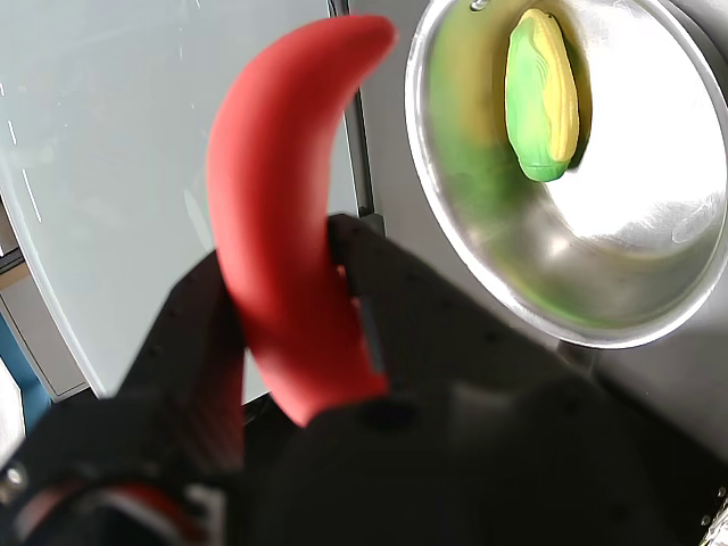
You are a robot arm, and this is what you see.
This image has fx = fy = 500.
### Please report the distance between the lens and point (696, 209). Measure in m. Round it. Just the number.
0.24

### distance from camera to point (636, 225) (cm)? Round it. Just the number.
29

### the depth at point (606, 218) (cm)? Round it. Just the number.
31

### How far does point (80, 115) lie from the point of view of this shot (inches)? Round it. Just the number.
14

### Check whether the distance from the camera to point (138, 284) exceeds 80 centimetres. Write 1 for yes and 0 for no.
0

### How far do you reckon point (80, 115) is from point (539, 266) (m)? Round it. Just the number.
0.40

